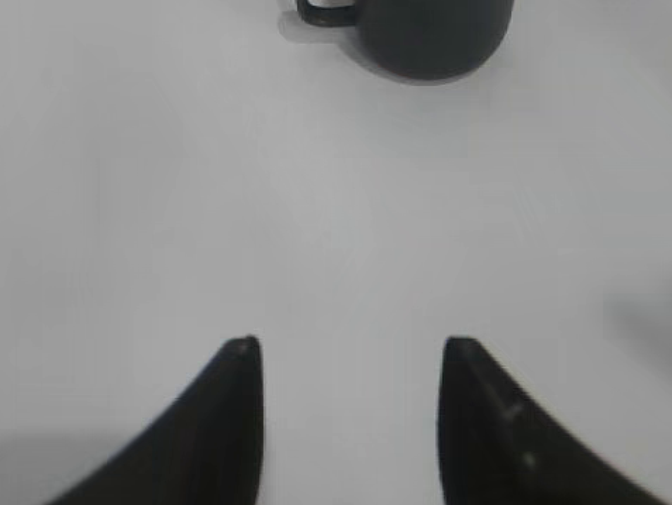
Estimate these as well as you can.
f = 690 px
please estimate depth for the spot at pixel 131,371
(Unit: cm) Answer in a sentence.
Measured from the camera, the spot at pixel 131,371 is 29.9 centimeters away.
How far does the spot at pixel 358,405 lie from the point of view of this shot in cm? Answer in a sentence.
The distance from the camera to the spot at pixel 358,405 is 28.8 centimeters.
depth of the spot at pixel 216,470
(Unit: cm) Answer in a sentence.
The camera sees the spot at pixel 216,470 at a depth of 8.7 centimeters.
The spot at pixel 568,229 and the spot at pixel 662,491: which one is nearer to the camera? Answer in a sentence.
Of the spot at pixel 568,229 and the spot at pixel 662,491, nearest the camera position is the spot at pixel 662,491.
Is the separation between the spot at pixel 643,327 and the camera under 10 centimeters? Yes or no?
no
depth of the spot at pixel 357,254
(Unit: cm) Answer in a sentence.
As far as I can tell, the spot at pixel 357,254 is 32.7 centimeters from the camera.
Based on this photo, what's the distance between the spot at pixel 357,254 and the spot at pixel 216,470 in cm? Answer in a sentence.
The estimated distance from the spot at pixel 216,470 to the spot at pixel 357,254 is 24.3 centimeters.
